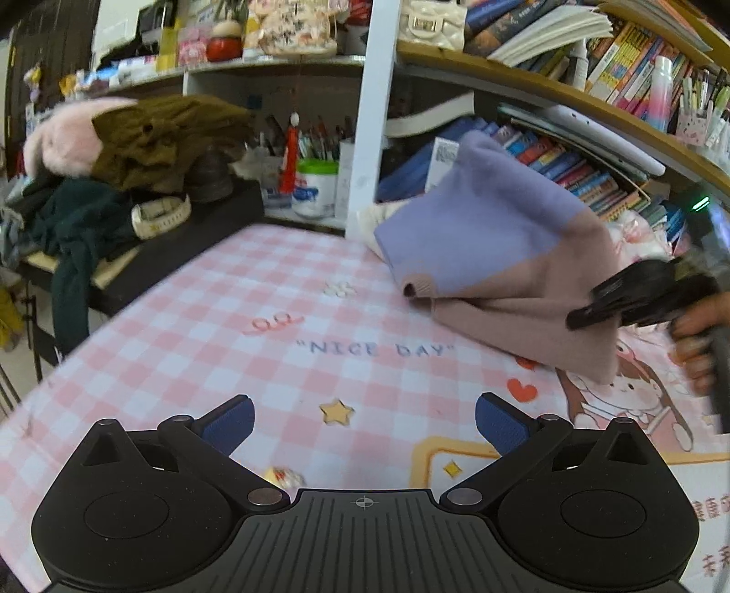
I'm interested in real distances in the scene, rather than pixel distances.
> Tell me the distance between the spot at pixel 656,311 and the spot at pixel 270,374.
34.6 centimeters
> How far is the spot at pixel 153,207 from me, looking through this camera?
41.4 centimeters
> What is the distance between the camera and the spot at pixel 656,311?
22.0 centimeters
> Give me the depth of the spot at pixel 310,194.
58.5 centimeters
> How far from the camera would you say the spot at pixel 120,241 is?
38.3 centimeters
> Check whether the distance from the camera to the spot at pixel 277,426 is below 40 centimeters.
yes
